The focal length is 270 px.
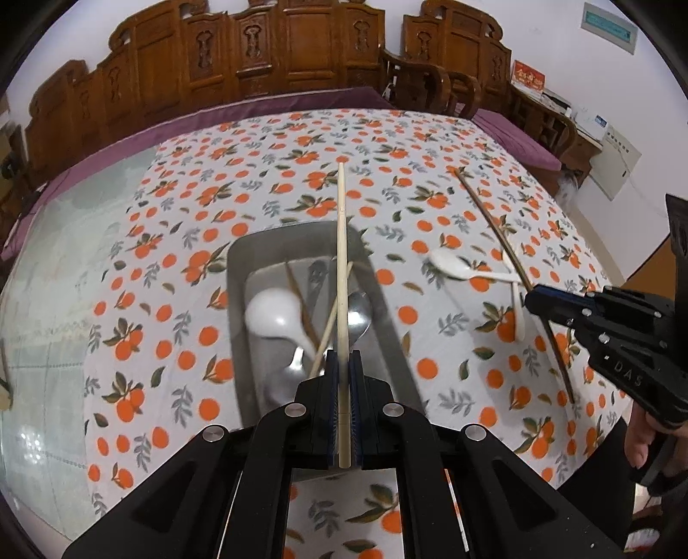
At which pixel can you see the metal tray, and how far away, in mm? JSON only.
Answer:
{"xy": [241, 265], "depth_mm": 244}

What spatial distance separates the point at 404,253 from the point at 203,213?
10.79 inches

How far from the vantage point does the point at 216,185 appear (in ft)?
1.16

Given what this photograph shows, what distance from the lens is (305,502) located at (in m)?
0.16

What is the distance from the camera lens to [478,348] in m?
0.24

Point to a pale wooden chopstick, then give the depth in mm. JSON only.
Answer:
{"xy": [342, 276], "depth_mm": 147}

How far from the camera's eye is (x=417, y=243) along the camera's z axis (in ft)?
1.02

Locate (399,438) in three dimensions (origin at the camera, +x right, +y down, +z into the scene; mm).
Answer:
(17, 43, 69)

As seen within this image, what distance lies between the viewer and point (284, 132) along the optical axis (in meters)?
0.45

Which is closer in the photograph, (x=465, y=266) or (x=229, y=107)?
(x=465, y=266)

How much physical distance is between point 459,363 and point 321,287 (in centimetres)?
15.6

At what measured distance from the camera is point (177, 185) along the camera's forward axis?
1.170 ft

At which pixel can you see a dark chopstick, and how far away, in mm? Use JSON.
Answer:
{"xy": [305, 313], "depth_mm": 240}

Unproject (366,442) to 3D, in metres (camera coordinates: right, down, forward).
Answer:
(0.007, 0.045, 0.070)

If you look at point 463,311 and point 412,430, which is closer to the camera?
point 412,430

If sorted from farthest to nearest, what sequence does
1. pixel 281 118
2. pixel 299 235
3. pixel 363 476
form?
pixel 281 118
pixel 299 235
pixel 363 476

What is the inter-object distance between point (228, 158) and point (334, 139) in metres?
0.20

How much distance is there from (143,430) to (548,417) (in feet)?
1.37

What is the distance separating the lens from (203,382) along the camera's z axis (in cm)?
20.8

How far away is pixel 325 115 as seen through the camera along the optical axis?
1.670 feet
